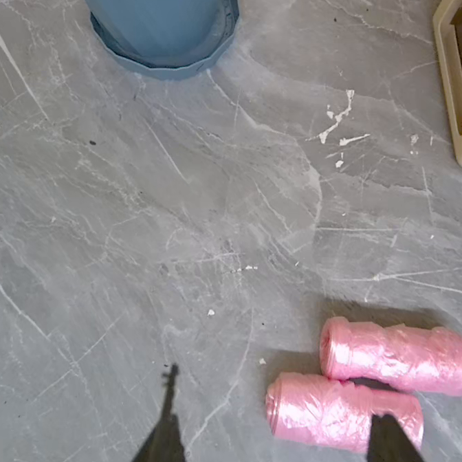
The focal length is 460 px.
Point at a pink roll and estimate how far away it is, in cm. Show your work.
Position in the image: (319, 410)
Endpoints: (265, 401), (423, 428)
Apparent size = √((423 − 265)² + (428 − 401)²) = 160 px
Actual size ≈ 10.3 cm
Depth = focal length × actual size / apparent size = 460 × 10.3 / 160 = 29.6 cm
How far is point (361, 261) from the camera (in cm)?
36.8
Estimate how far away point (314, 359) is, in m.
0.338
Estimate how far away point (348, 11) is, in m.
0.460
